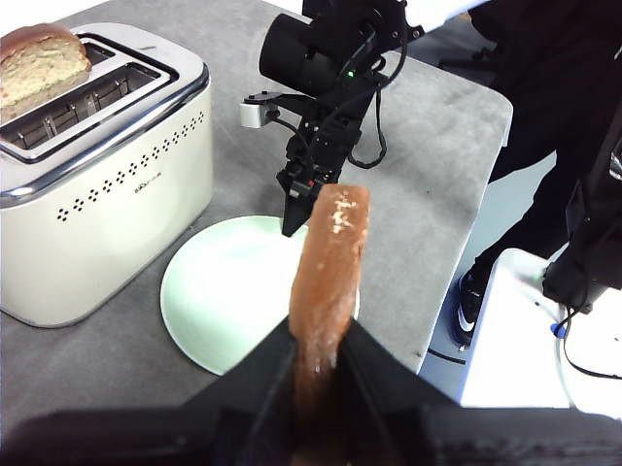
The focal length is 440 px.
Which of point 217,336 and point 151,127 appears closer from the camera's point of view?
point 151,127

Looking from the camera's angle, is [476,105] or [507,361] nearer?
[507,361]

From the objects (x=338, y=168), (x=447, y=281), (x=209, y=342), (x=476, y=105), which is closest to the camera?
(x=209, y=342)

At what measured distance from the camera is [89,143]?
1.059 feet

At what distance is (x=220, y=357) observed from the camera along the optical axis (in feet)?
1.341

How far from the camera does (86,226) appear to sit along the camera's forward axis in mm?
348

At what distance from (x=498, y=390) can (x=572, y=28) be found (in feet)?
2.323

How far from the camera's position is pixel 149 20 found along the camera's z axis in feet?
2.678

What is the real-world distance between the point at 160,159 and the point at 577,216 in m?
0.418

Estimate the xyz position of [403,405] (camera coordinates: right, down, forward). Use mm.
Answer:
(15, 31, 79)

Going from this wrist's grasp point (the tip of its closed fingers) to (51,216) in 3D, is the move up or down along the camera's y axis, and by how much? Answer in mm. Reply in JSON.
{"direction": "up", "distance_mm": 42}

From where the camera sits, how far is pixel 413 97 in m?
0.785

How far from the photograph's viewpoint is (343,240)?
0.371 feet

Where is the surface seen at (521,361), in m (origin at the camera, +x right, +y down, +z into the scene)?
(0.213, 0.134, 0.465)

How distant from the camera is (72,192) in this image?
0.318 meters

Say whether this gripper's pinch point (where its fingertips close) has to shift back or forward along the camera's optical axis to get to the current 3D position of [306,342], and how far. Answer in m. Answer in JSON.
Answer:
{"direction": "back", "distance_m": 0.019}

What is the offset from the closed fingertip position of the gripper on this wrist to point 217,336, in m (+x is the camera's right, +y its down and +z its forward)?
(-0.098, 0.070, 0.303)

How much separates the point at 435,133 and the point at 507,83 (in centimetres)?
34.4

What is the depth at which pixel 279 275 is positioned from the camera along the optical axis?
48.7 centimetres

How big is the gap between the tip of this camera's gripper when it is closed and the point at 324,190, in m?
0.042

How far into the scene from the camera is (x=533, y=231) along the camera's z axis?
3.663 feet

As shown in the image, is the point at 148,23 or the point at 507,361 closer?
the point at 507,361

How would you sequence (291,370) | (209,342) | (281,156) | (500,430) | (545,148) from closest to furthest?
(500,430) → (291,370) → (209,342) → (281,156) → (545,148)

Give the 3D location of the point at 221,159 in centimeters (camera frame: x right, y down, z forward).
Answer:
(-13.2, -10.1, 60.3)

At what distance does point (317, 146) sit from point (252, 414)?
36.5 cm

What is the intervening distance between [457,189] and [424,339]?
0.259 metres

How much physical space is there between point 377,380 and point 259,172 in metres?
0.530
